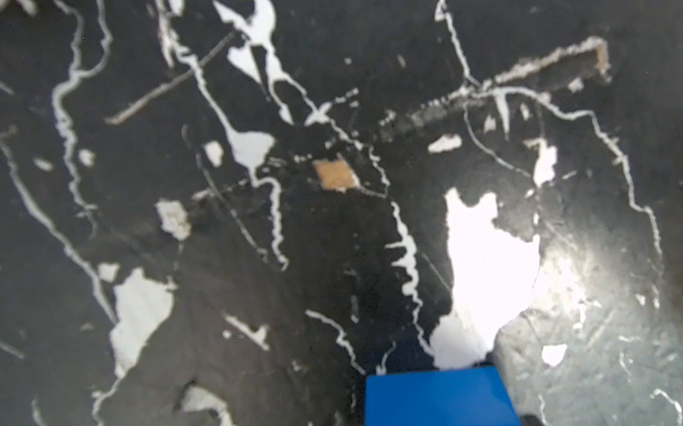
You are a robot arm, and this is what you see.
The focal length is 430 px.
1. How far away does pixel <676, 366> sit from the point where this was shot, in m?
0.094 m.
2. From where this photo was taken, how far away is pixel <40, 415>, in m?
0.108 m.
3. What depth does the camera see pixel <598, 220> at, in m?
0.086 m.
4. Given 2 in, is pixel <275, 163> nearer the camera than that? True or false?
False.
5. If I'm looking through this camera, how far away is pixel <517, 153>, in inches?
3.3 in.
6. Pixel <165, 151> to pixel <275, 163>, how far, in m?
0.020 m.
